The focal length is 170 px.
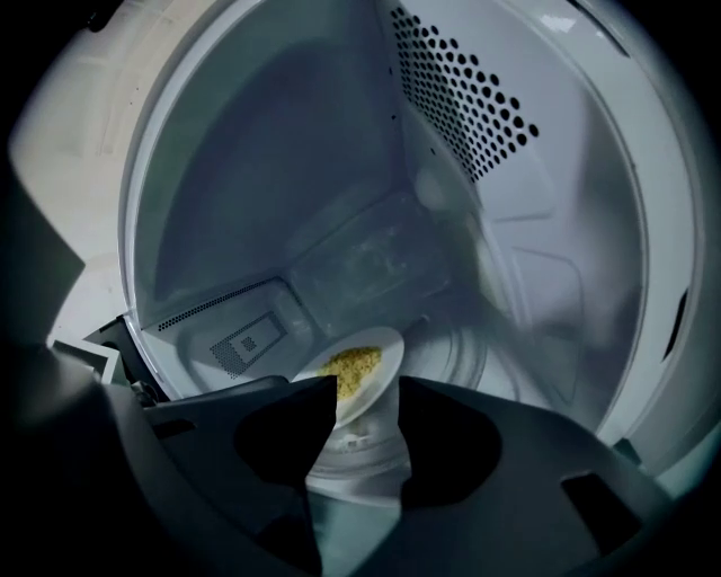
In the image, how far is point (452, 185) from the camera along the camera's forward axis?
7.5 cm

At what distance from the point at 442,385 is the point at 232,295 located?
0.908 ft

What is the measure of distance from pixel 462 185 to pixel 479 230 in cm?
2.4

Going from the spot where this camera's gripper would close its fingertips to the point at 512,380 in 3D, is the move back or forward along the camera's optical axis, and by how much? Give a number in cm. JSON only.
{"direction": "back", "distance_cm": 3.0}

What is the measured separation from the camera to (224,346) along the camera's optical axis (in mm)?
197

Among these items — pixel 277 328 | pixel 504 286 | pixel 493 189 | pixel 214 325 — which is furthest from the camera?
pixel 277 328

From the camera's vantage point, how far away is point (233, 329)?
21.9 centimetres

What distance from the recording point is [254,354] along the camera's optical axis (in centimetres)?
23.3

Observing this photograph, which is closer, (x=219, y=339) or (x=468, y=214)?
(x=468, y=214)

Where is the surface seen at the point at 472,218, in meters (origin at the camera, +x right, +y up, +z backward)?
(0.056, 0.037, -0.074)

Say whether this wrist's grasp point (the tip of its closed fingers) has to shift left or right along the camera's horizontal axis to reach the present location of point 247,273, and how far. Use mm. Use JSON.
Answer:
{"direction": "left", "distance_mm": 158}

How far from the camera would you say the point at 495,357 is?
3.89 inches

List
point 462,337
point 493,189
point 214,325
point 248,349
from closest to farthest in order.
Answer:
point 493,189 → point 462,337 → point 214,325 → point 248,349

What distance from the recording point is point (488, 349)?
0.108 meters

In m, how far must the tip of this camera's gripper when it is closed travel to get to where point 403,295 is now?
0.211

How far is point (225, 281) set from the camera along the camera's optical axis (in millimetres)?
183

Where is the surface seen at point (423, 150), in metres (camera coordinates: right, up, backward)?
(0.035, 0.082, -0.080)

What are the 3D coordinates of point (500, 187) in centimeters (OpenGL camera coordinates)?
(4.6, 3.4, -4.2)

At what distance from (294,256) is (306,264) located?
3.8cm

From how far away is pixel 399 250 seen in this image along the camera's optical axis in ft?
0.907

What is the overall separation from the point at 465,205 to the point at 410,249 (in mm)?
199

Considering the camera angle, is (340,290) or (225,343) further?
(340,290)

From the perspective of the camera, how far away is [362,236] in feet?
0.929

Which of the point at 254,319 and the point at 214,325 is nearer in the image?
the point at 214,325

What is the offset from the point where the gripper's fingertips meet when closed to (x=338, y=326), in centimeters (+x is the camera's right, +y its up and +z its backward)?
(-4.5, -2.1, -24.5)

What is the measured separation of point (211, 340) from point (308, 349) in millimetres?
169

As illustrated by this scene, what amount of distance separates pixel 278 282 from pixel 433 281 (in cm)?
28.5
